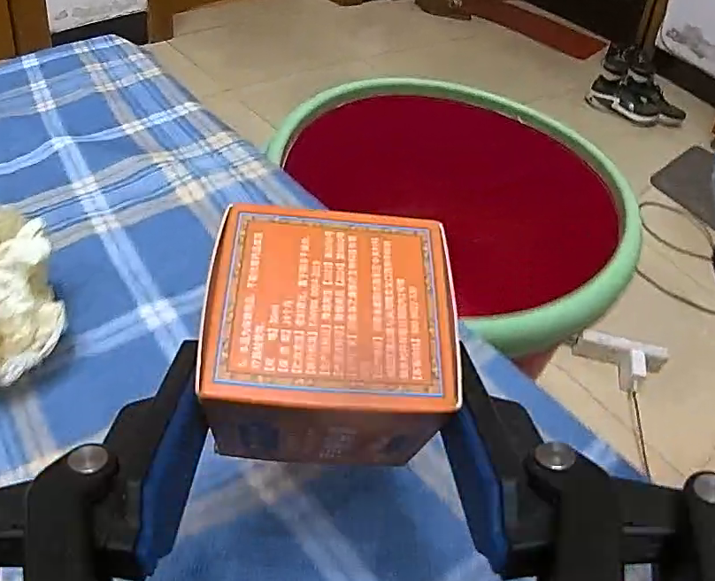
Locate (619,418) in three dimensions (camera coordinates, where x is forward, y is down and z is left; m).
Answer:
(0.842, 0.230, -0.447)

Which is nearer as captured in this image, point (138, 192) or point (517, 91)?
point (138, 192)

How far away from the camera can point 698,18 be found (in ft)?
5.864

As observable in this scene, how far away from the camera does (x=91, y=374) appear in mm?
189

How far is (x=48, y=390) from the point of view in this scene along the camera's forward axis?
0.180 meters

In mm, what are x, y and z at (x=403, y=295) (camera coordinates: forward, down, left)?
(105, 1, -9)

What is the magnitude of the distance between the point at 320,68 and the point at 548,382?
4.023ft

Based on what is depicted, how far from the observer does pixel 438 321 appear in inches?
4.07

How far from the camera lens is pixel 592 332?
0.911m

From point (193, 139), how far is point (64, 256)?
4.55 inches

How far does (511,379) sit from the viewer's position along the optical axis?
0.212 meters

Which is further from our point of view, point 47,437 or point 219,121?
point 219,121

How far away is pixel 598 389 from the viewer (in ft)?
2.896

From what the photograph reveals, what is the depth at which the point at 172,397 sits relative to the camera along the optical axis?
9.0 centimetres

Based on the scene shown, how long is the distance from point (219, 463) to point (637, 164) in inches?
62.70

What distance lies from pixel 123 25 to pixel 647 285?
5.688ft

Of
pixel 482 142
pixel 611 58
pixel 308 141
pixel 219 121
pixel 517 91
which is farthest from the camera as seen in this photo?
pixel 611 58
